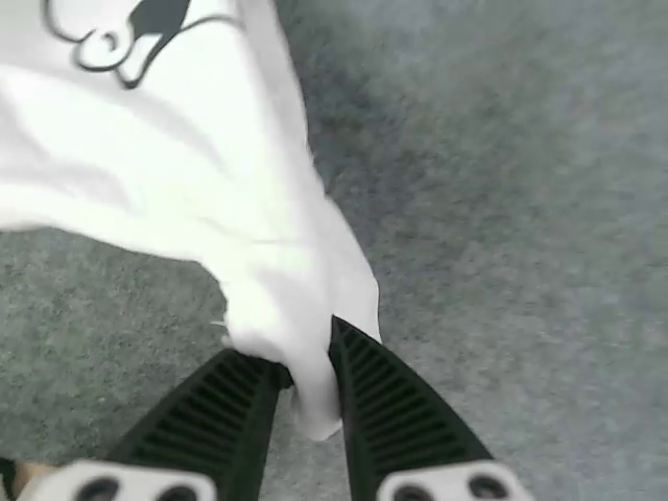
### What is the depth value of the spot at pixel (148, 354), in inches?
10.7

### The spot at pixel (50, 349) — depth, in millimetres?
258

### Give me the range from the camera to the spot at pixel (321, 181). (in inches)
11.3

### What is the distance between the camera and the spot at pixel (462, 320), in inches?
12.9

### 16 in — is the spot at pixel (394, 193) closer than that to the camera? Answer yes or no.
yes

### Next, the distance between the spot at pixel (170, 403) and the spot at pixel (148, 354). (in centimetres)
20.1

